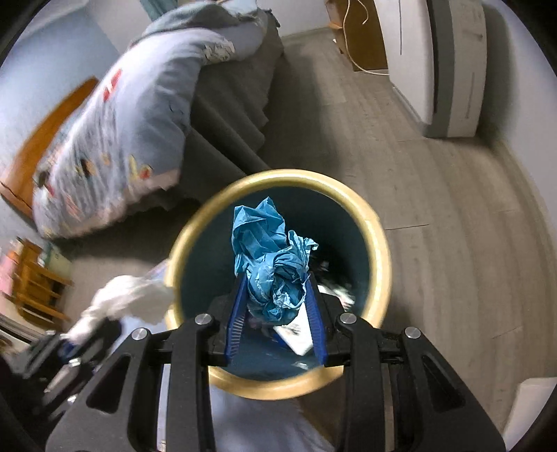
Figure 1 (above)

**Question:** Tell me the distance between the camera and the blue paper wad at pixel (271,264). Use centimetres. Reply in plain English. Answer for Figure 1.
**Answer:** Estimated at 11.0 centimetres.

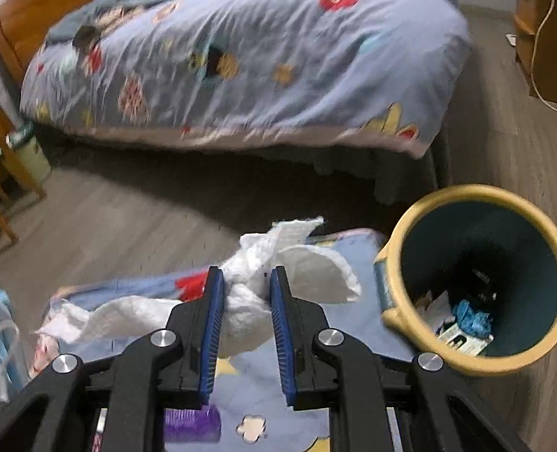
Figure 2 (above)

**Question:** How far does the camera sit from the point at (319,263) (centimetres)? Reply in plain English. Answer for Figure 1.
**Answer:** The point at (319,263) sits about 33.8 centimetres away.

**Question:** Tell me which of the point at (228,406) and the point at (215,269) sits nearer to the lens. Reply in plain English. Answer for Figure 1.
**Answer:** The point at (228,406) is closest.

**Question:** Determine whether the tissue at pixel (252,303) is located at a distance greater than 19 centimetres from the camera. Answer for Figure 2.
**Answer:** no

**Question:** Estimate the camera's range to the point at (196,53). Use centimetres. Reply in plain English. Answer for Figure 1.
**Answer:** Estimated at 21.6 centimetres.

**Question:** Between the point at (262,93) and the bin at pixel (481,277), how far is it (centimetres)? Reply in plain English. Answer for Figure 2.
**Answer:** That's roughly 50.3 centimetres.

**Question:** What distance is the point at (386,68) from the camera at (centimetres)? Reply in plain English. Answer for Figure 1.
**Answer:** About 80.0 centimetres.

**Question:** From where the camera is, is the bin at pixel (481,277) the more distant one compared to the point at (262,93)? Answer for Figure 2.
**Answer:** no

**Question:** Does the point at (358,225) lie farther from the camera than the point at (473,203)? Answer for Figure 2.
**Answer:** yes

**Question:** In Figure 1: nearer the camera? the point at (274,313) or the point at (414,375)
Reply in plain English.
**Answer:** Closer: the point at (414,375)

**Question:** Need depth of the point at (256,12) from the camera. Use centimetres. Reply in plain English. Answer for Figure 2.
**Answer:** 51.4 centimetres.

